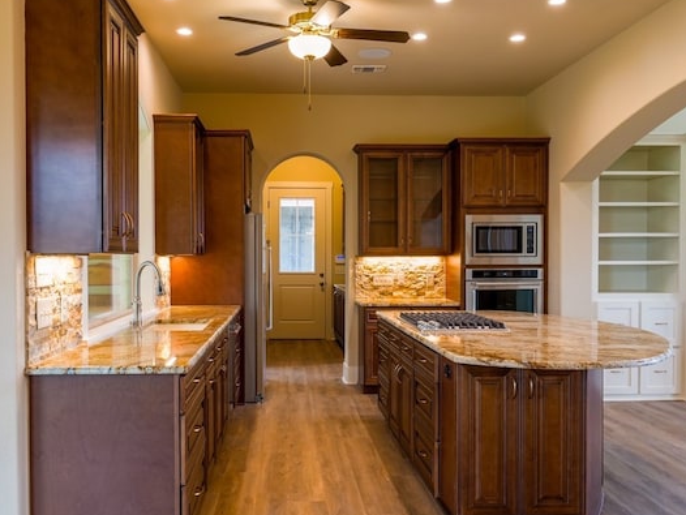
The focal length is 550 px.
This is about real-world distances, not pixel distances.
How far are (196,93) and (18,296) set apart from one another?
4084mm

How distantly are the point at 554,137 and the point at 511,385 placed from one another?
3.55 m

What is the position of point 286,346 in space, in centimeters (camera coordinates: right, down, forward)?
(-88, 136, 845)

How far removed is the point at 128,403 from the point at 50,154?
3.51 ft

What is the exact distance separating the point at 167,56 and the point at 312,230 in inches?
186

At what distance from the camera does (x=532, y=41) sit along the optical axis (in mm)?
4524

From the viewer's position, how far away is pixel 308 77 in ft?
17.3

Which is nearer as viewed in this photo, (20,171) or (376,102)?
(20,171)

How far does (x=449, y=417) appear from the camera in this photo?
2.72 metres

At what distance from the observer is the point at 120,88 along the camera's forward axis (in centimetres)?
249

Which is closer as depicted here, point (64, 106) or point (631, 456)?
point (64, 106)

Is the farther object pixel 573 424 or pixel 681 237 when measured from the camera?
pixel 681 237

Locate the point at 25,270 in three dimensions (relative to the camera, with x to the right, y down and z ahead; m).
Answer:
(-1.28, 0.05, 2.18)

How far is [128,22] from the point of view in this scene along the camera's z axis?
8.50 ft

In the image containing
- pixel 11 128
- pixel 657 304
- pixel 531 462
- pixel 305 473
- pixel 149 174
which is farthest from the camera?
pixel 657 304

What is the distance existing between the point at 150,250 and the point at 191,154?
2.69 ft

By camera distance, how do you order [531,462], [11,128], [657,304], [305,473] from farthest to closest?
[657,304] > [305,473] > [531,462] > [11,128]

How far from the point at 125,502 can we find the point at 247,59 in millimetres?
3681

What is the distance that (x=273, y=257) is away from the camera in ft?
29.4

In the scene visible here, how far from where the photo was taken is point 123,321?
11.7ft

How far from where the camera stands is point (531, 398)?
8.49ft

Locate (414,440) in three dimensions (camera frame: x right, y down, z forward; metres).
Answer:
(0.43, 1.12, 3.39)

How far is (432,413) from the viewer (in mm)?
2966
